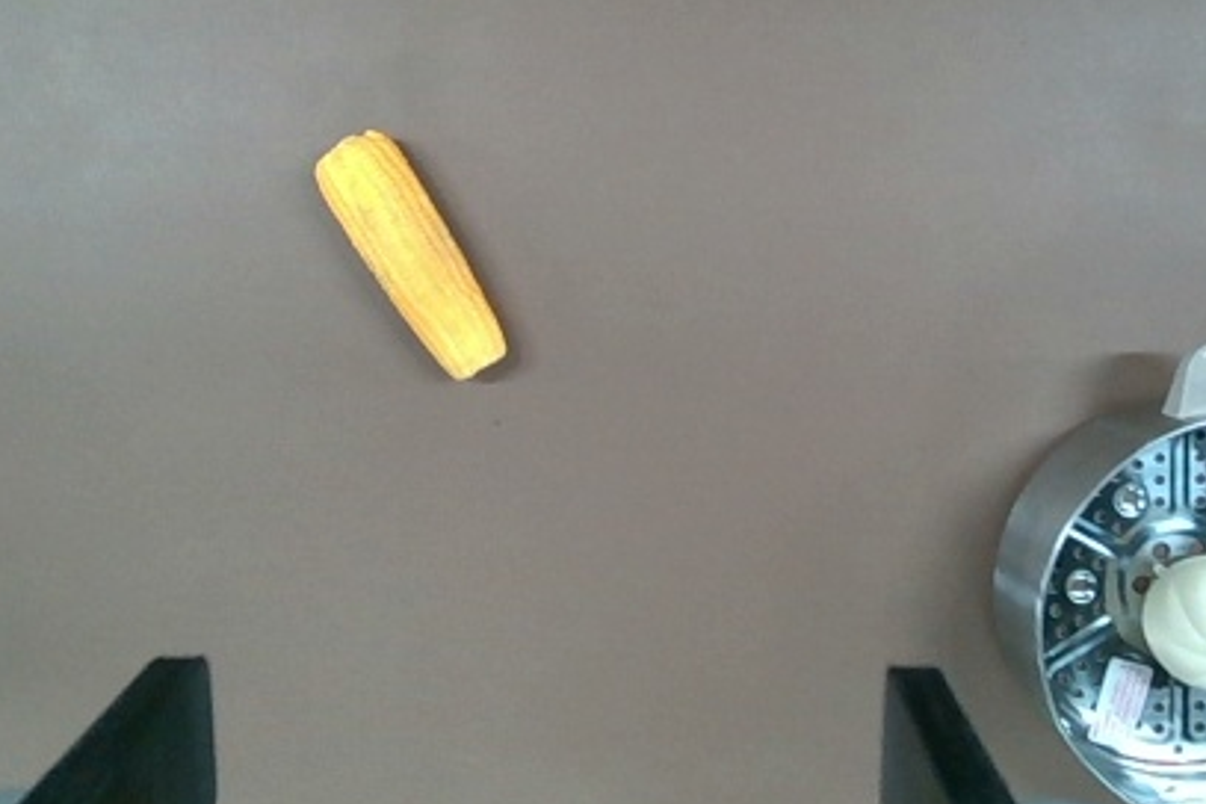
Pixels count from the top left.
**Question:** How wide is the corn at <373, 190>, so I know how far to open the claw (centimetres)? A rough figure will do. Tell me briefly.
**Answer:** Close to 5 centimetres.

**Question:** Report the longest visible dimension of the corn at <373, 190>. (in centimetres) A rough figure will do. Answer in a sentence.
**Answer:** That's around 15 centimetres.

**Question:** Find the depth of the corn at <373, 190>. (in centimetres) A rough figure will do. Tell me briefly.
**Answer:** 65 centimetres, roughly.

